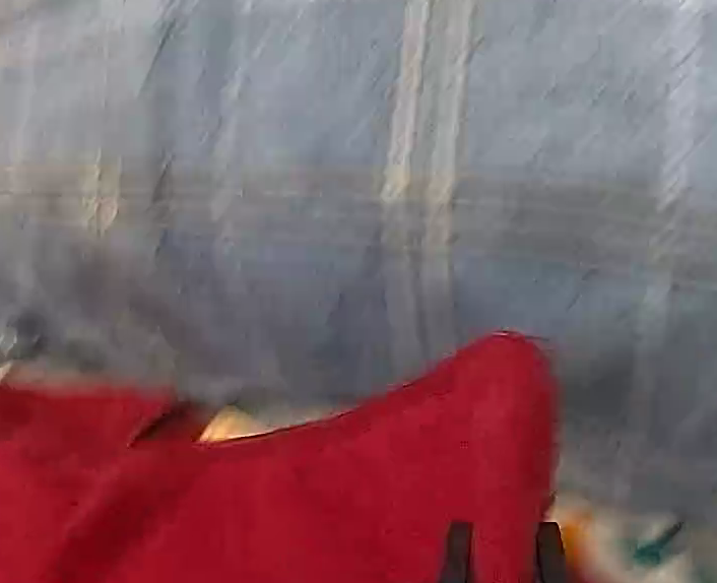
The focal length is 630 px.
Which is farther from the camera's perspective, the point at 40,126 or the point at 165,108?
the point at 40,126

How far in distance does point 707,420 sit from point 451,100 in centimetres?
13.0

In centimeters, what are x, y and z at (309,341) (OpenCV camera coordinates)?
(-1.9, 1.9, 23.5)

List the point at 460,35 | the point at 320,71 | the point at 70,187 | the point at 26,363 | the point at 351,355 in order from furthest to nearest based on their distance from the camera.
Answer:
the point at 26,363 → the point at 70,187 → the point at 351,355 → the point at 320,71 → the point at 460,35

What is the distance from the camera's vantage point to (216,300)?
24.5cm

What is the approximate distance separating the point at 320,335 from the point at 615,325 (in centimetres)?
10.6

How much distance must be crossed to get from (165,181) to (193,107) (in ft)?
0.105

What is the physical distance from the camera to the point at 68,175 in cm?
26.6

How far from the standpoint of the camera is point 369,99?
19.5cm

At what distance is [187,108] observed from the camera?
22.6 cm

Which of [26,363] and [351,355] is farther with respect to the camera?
[26,363]

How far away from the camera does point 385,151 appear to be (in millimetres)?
197

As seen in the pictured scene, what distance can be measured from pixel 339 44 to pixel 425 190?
0.058m

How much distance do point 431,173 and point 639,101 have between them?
0.067 meters

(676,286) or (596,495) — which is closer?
(676,286)

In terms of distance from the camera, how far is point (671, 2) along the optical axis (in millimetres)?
146

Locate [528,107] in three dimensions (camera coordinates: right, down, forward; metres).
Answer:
(0.048, -0.055, 0.174)

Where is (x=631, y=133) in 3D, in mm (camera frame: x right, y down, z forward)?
(75, -47, 161)

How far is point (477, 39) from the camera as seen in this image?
0.577ft

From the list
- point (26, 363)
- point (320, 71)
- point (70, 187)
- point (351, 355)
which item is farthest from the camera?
point (26, 363)

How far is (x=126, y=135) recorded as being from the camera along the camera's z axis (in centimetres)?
24.3

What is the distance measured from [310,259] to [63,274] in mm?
145

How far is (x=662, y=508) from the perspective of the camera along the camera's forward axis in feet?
0.636
